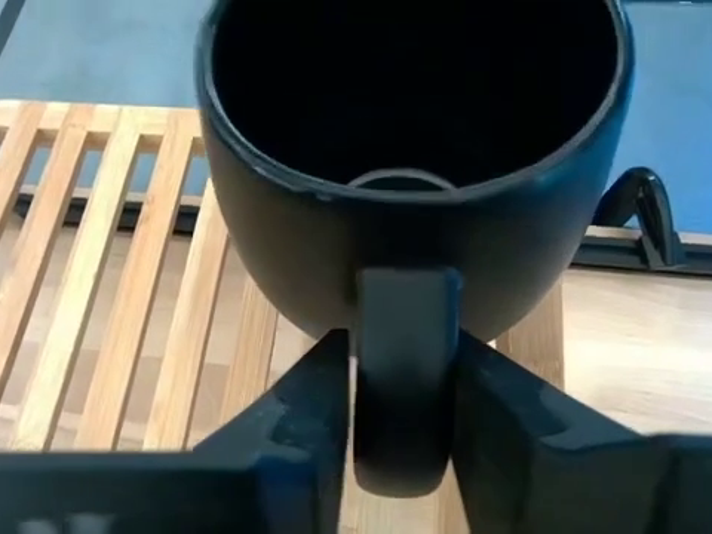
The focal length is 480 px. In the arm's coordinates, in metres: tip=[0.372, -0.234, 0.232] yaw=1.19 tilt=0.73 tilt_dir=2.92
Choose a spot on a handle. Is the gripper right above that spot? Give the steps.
Handle: at (408, 321)
Spot straight below the gripper: (392, 346)
Offset right in the image ≈ 0.004 m
Offset up in the image ≈ -0.001 m
Image right, in the arm's axes = (cos(yaw), sin(yaw)) = (cos(1.19), sin(1.19)) = (0.372, 0.928)
Image up, in the arm's axes = (-sin(yaw), cos(yaw)) = (-0.928, 0.372)
Move = offset right · image right + offset up · image up = 0.004 · (0.372, 0.928) + (-0.001) · (-0.928, 0.372) = (0.002, 0.003) m
Target = tip + move = (0.372, -0.234) + (0.002, 0.003) = (0.374, -0.231) m
Length of the move = √(0.002² + 0.003²) = 0.004 m
Lined up (within 0.02 m)? 0.004 < 0.02, so yes
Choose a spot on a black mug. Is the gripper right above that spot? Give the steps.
Black mug: at (411, 119)
Spot straight below the gripper: (392, 346)
Offset right in the image ≈ 0.007 m
Offset up in the image ≈ 0.074 m
Image right, in the arm's axes = (cos(yaw), sin(yaw)) = (cos(1.19), sin(1.19)) = (0.372, 0.928)
Image up, in the arm's axes = (-sin(yaw), cos(yaw)) = (-0.928, 0.372)
Move = offset right · image right + offset up · image up = 0.007 · (0.372, 0.928) + 0.074 · (-0.928, 0.372) = (-0.066, 0.034) m
Target = tip + move = (0.372, -0.234) + (-0.066, 0.034) = (0.306, -0.200) m
Length of the move = √((-0.066)² + 0.034²) = 0.074 m
Lined up (within 0.02 m)? 0.074 ≥ 0.02, so no
